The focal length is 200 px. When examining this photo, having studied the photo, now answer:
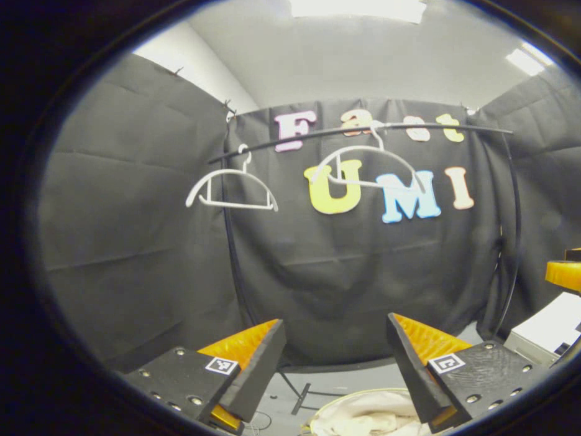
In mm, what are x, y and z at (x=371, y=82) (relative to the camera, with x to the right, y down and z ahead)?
(981, -2173, 1974)

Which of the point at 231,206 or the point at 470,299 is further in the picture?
the point at 470,299

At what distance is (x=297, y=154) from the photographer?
3.757 feet

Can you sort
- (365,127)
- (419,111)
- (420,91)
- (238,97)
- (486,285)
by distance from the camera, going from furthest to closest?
1. (238,97)
2. (420,91)
3. (419,111)
4. (486,285)
5. (365,127)

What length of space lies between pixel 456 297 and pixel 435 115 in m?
1.379

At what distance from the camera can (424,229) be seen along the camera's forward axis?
85.2cm

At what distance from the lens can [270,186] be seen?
1123 mm

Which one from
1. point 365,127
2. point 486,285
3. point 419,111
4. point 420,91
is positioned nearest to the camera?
point 365,127

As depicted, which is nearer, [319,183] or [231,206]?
[231,206]

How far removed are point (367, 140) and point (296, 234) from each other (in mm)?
746

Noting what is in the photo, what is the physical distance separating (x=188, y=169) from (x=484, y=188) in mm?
1670

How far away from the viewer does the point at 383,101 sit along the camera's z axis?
3.512 feet

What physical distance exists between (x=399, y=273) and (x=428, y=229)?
1.014ft

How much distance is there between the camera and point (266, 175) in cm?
115.6

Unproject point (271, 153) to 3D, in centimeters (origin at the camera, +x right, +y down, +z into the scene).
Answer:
(-13.5, -45.4, 119.5)

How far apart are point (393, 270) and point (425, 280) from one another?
0.200m

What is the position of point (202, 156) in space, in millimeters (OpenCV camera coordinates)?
(-540, -405, 1047)

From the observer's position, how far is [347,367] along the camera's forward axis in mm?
857

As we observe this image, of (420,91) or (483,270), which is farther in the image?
(420,91)

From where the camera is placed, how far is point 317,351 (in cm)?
90.6

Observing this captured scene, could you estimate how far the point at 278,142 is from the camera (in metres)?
0.519

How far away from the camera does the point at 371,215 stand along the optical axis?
94.3cm

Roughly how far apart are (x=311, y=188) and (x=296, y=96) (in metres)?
2.629
